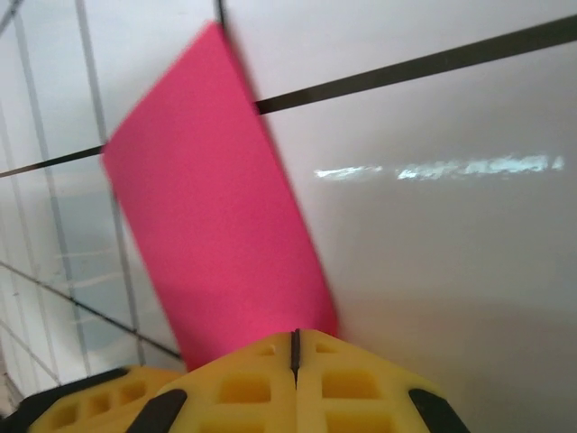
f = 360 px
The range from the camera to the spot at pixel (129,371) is 149 mm.
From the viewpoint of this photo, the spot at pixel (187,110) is 123 mm away.
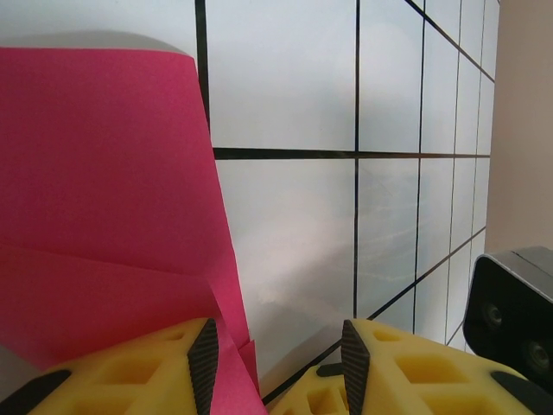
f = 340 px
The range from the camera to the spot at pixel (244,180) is 122 mm.
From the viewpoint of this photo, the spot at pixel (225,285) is 116 mm away.
